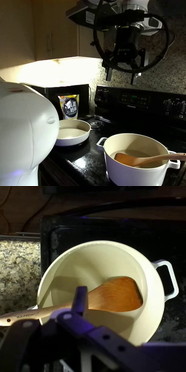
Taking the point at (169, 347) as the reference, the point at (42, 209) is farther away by 1327mm.
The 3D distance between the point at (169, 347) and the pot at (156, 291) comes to 399mm.
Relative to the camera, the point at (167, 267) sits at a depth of 509mm.
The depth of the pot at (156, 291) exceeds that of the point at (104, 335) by 386mm.
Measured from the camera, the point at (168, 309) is 562mm away.
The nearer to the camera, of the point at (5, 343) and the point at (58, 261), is the point at (5, 343).
